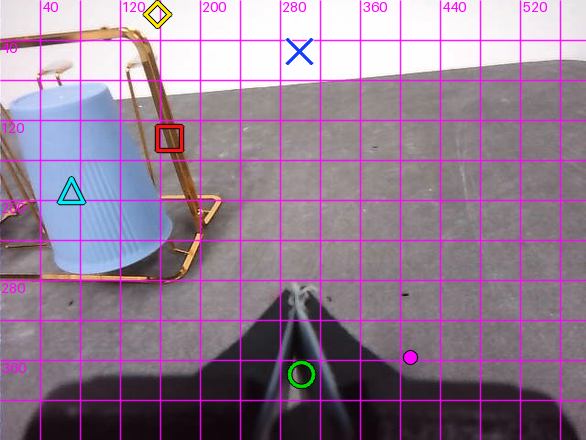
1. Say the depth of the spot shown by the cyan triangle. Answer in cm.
Roughly 24.7 centimetres.
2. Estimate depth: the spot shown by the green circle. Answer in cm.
Roughly 11.1 centimetres.
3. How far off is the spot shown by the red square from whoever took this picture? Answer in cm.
Roughly 31.7 centimetres.
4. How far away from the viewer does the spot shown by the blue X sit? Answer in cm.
Roughly 69.5 centimetres.
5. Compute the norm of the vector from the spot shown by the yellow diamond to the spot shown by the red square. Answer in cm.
Roughly 45.7 centimetres.
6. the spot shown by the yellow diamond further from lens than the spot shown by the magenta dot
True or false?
True.
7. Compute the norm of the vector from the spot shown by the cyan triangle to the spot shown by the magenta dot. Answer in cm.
Roughly 22.4 centimetres.
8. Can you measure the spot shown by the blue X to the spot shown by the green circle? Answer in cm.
Roughly 66.7 centimetres.
